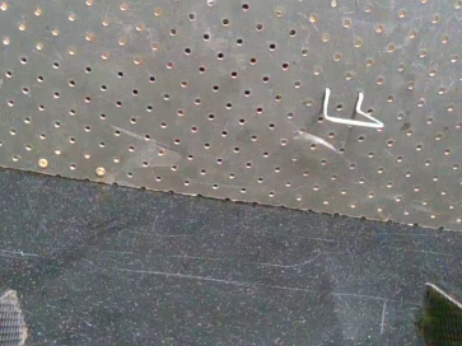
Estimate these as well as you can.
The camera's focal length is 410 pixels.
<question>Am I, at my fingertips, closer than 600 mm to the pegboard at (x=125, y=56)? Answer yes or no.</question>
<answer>Yes.</answer>
